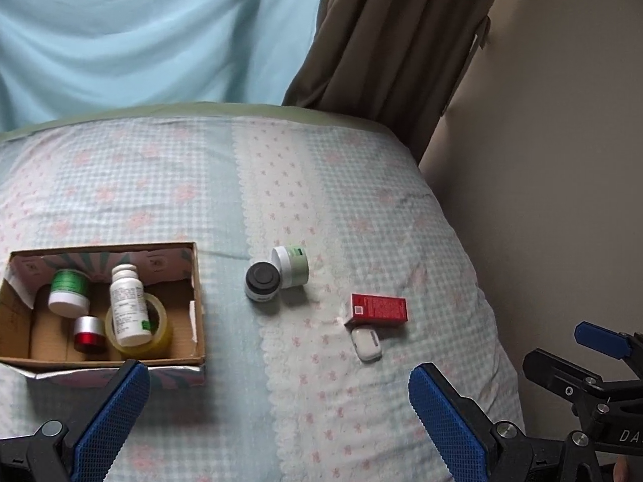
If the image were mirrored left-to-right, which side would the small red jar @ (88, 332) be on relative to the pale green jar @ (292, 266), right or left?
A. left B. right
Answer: B
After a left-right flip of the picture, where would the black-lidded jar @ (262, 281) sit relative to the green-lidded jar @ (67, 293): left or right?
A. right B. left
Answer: B
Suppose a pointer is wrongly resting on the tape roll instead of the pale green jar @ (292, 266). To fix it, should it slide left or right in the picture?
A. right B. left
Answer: A
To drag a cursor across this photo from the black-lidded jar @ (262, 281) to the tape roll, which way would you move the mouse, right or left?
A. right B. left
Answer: B
